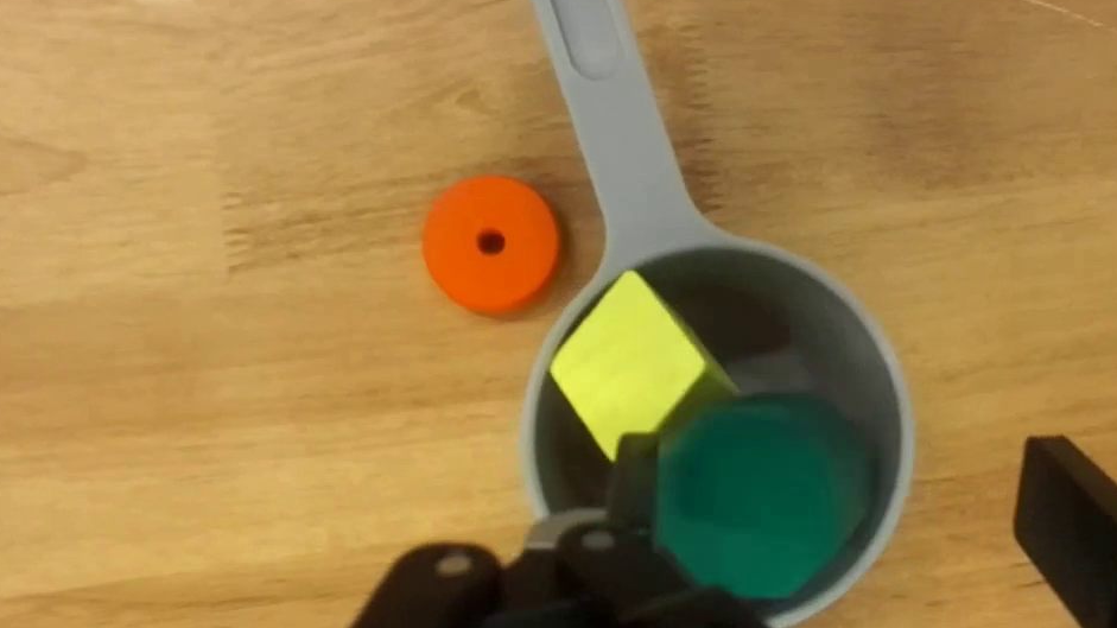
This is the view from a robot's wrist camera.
Horizontal direction for moving the grey cup to the yellow block at <630, 366>? (left/right)
Answer:
left
Given a maximum jaw aperture of 0.7 inches, is the yellow block at <630, 366> too wide to be grasped between the jaws?
Answer:
yes
Considering only the image's vertical axis, to reach the green block at <751, 503>, which way does the yellow block at <630, 366> need to move?
Answer:
down
In the camera's frame, what displacement brings the green block at <751, 503> to where the grey cup at <854, 356> is? Give left/right, up/down and forward/back.
Answer:
right by 1.1 inches, up by 1.2 inches, forward by 1.3 inches
